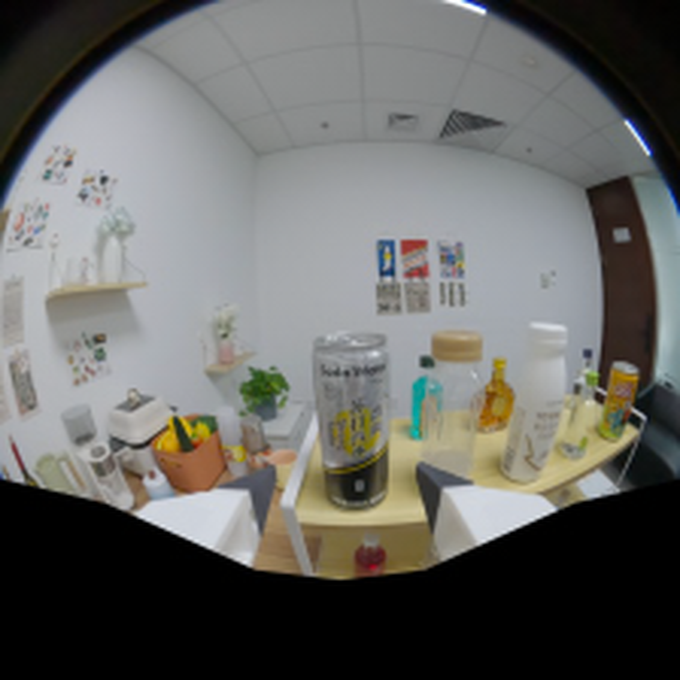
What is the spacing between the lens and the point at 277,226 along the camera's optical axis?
6.306 ft

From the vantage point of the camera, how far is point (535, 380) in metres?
0.172

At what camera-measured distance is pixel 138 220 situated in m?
0.710

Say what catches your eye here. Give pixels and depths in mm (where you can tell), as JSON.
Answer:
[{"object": "teal bottle", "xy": [426, 399], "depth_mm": 192}, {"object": "orange pot", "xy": [192, 456], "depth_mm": 548}, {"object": "white bottle", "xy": [538, 402], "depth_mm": 168}, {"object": "table", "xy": [502, 462], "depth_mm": 206}, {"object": "door", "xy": [626, 274]}, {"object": "green plant", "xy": [265, 390], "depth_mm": 1369}]

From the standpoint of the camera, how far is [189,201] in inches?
41.10

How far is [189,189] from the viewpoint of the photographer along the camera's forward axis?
101.9cm

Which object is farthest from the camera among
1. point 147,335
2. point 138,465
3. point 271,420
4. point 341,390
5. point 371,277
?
point 371,277

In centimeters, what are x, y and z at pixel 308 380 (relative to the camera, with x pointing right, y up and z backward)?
(-26.1, -31.9, -213.4)

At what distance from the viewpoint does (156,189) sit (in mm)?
772

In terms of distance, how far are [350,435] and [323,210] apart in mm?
2017

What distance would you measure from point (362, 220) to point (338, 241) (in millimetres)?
251

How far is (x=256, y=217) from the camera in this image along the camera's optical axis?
1.921 m

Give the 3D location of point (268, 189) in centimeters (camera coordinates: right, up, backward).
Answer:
(-58.8, 125.5, -187.1)

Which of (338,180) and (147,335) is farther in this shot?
(338,180)

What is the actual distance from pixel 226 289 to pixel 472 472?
1.616 m

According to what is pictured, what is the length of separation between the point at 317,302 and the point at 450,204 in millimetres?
1335

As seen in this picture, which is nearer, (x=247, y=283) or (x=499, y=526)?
(x=499, y=526)

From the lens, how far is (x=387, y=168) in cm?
176.5
